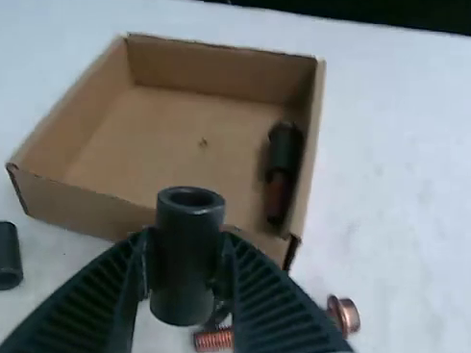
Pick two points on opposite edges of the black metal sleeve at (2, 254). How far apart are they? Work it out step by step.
Physical size ≈ 3.6 cm
Edge pixels: (1, 221), (5, 289)
Size in pixels = √((5 - 1)² + (289 - 221)²) = 68 px
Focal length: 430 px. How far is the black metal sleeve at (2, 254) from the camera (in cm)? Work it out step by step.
Depth = focal length · physical size / size in pixels = 430 · 3.6 / 68 = 22.8 cm
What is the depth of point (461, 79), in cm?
32.5
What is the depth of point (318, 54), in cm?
35.7
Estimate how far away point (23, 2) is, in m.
0.440
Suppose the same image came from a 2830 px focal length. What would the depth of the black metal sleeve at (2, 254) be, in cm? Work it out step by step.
Depth = focal length · physical size / size in pixels = 2830 · 3.6 / 68 = 149.8 cm
